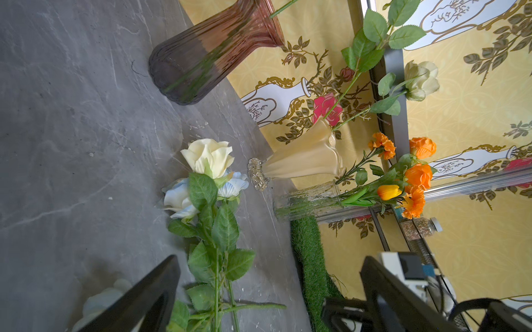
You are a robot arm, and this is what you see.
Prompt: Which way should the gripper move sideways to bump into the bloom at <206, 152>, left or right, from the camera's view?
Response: left

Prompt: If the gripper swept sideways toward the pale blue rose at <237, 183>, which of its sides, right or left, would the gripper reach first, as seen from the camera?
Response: right

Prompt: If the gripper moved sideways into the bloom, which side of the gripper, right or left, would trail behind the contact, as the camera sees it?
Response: right

